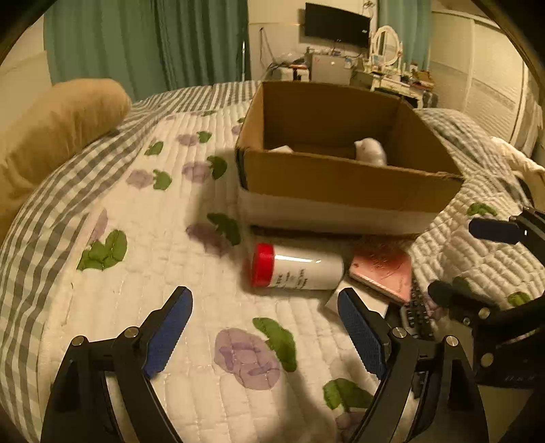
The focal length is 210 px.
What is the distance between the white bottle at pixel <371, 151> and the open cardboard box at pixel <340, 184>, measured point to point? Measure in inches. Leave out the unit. 6.1
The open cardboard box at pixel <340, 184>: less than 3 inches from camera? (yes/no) No.
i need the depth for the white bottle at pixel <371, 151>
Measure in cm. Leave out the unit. 25.3
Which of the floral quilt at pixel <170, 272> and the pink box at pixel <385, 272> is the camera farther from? pink box
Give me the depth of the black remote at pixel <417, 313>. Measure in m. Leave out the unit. 0.148
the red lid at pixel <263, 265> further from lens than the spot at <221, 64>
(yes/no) No.
